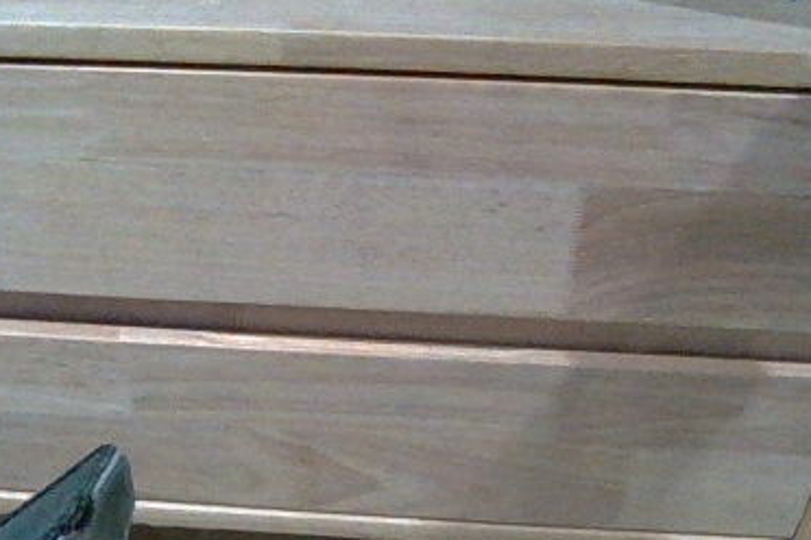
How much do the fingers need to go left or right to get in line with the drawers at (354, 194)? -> 2.8 centimeters to the left
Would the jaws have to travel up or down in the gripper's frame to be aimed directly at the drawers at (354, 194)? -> down
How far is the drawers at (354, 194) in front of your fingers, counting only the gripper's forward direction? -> 32.6 centimeters
